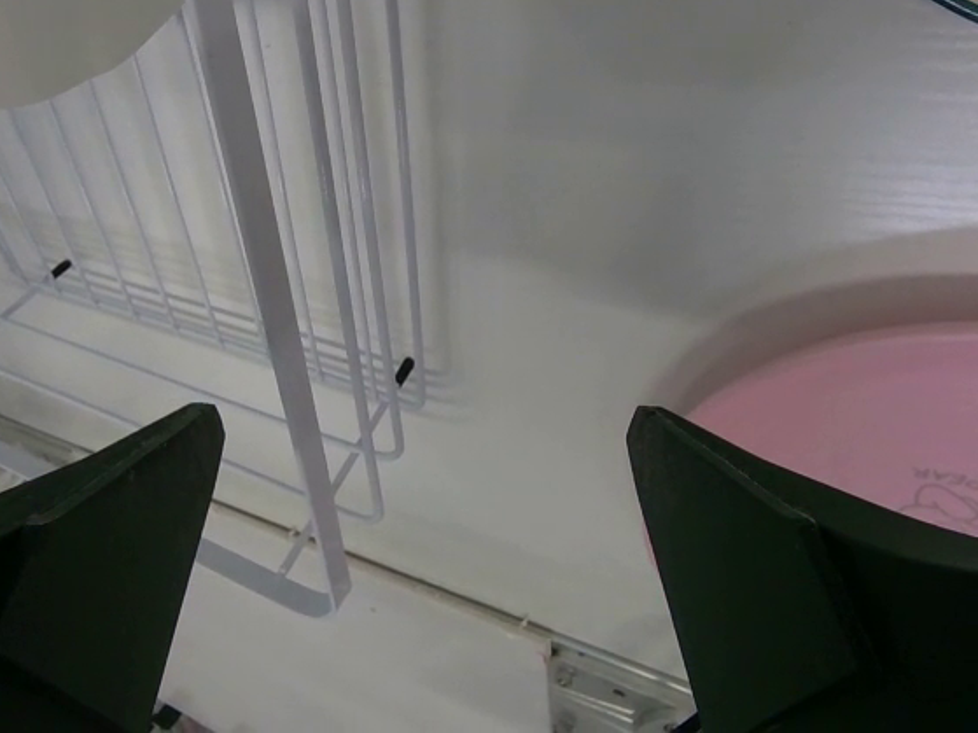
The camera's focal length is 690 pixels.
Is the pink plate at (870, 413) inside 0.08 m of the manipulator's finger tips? no
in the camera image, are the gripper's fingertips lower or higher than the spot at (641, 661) higher
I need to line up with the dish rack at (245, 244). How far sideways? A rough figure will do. 4 cm left
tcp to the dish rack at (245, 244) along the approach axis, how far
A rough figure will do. about 3 cm
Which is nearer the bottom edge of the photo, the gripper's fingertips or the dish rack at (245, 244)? the gripper's fingertips
